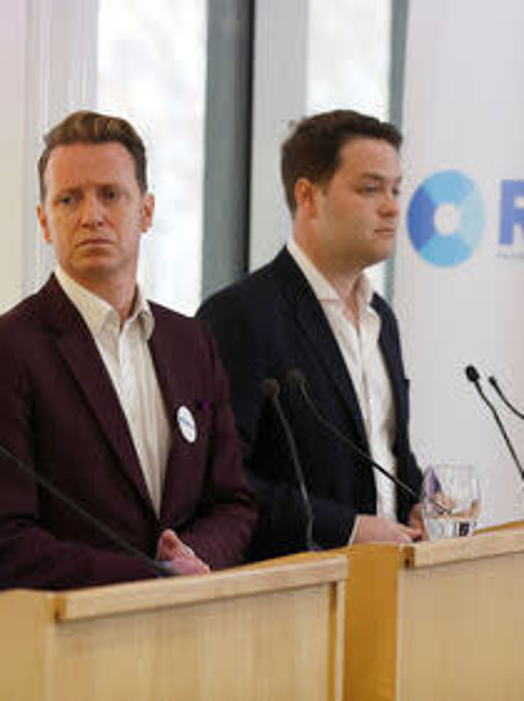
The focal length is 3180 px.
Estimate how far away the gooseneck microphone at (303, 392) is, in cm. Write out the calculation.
Edges: (287, 370), (414, 499)
True size across the view ≈ 34.6 cm
Size in the image = √((414 - 287)² + (499 - 370)²) = 181 px
Distance = focal length · true size / size in the image = 3180 · 34.6 / 181 = 607.9 cm
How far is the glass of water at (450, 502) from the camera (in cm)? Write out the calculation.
Edges: (450, 464), (450, 538)
True size across the view ≈ 13.5 cm
Size in the image = 538 - 464 = 74 px
Distance = focal length · true size / size in the image = 3180 · 13.5 / 74 = 580.1 cm
